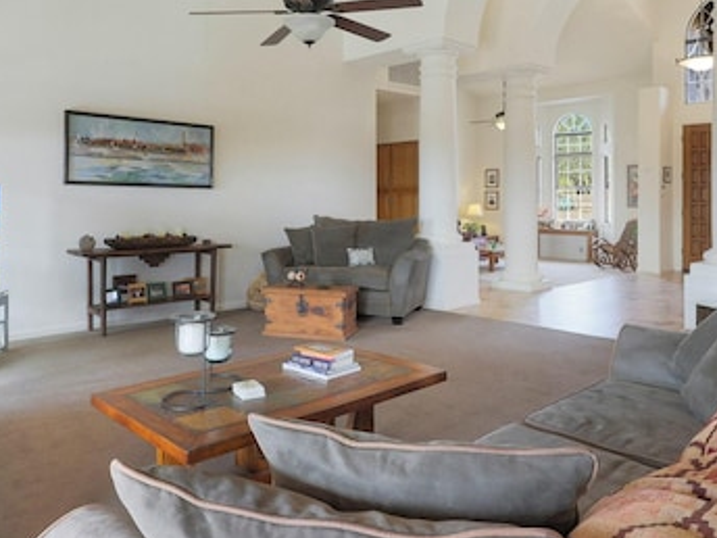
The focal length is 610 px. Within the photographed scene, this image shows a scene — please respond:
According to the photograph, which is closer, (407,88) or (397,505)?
(397,505)

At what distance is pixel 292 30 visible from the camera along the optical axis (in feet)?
11.2

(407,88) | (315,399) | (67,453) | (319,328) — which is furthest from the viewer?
(407,88)

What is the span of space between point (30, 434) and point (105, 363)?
1183 millimetres

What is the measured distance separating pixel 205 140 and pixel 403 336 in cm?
251

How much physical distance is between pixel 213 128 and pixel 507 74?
3.56m

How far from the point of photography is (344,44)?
638cm

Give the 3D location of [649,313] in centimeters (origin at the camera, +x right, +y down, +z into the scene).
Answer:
(267, 39, 585)

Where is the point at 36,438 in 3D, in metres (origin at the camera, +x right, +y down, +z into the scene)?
(-1.46, 0.76, 2.75)

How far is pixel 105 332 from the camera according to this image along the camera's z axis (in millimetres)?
4678

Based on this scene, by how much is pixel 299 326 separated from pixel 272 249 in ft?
4.35

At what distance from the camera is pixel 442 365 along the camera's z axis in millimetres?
4024

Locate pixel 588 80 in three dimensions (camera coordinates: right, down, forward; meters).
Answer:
(4.12, -3.42, 10.89)

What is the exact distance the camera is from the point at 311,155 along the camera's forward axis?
633cm

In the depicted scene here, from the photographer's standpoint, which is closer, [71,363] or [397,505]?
[397,505]

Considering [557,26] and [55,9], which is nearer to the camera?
[55,9]

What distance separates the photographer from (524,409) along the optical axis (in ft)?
10.6

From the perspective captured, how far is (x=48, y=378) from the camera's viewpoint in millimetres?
3631

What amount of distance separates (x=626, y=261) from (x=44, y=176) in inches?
336

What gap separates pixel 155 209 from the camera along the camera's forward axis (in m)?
5.20

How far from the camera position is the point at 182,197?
537 cm

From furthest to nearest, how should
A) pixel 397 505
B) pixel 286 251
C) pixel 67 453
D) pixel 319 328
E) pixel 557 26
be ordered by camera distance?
pixel 557 26, pixel 286 251, pixel 319 328, pixel 67 453, pixel 397 505

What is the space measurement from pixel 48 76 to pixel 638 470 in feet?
15.1
